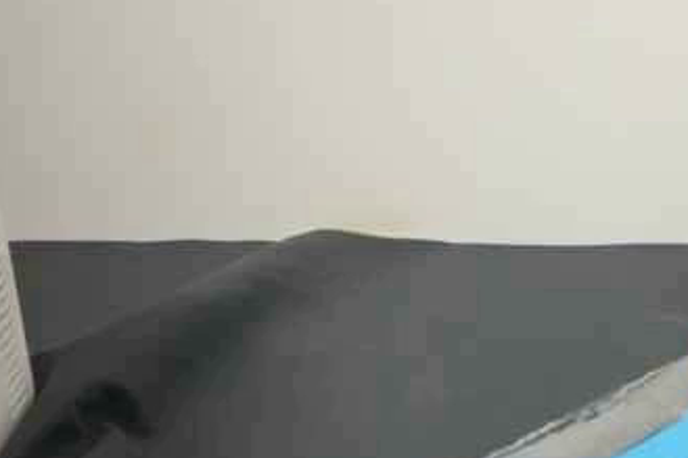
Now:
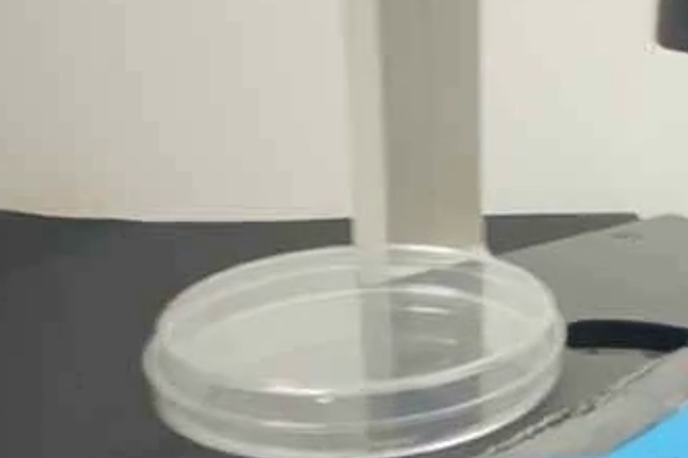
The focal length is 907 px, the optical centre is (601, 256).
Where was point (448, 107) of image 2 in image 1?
out of view
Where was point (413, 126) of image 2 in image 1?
out of view
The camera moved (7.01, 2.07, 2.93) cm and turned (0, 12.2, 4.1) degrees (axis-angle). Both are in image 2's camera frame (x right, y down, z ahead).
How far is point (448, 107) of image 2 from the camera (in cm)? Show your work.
Same point in image 1: out of view, so can't triangulate
Depth by eye ~ 29.8 cm
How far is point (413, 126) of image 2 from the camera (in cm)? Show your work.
Same point in image 1: out of view, so can't triangulate
Depth by eye ~ 28.9 cm
